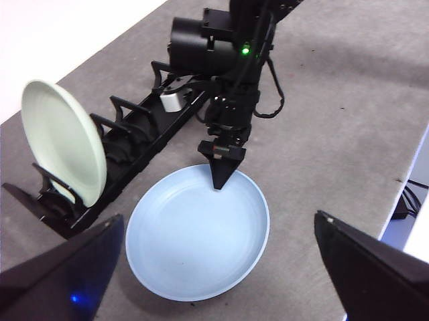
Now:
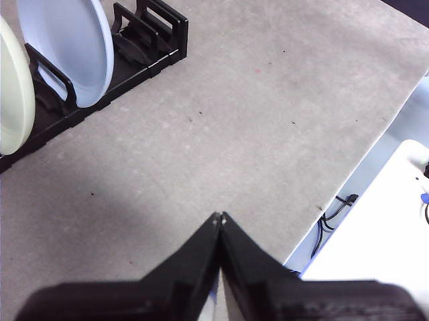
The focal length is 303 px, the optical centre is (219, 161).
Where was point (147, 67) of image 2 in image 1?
[190, 104]
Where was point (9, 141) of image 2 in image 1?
[90, 195]
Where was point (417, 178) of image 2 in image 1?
out of view
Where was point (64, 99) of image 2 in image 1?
[129, 149]
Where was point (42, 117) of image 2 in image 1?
[115, 171]
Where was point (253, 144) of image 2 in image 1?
[306, 139]
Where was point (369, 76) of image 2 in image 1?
[409, 42]
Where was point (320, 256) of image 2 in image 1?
[415, 229]
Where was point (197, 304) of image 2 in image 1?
on the gripper
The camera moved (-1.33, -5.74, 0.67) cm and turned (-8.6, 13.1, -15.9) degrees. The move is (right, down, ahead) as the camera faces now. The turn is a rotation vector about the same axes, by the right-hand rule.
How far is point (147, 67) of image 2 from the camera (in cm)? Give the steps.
Match in image 1: (190, 104)
Lens distortion: small
Corrected for the turn = (190, 104) rotated by (8.6, -13.1, 15.9) degrees = (141, 35)
Disparity in y = 35 - 67 = -32 px
Pixels from centre = 35 - 161 = -126 px
Depth = (focal length * move down - pixels from centre * move ahead) / disparity = (303 * (-5.74) - (-126) * 0.67) / (-32) = (-1739.22 - (-84.42)) / (-32) = -1654.8 / (-32) = 51.7 cm
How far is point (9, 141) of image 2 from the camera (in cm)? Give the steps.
Match in image 1: (90, 195)
Lens distortion: small
Corrected for the turn = (90, 195) rotated by (8.6, -13.1, 15.9) degrees = (-1, 99)
Disparity in y = 99 - 141 = -42 px
Pixels from centre = 99 - 161 = -62 px
Depth = (focal length * move down - pixels from centre * move ahead) / disparity = (303 * (-5.74) - (-62) * 0.67) / (-42) = (-1739.22 - (-41.54)) / (-42) = -1697.68 / (-42) = 40.4 cm
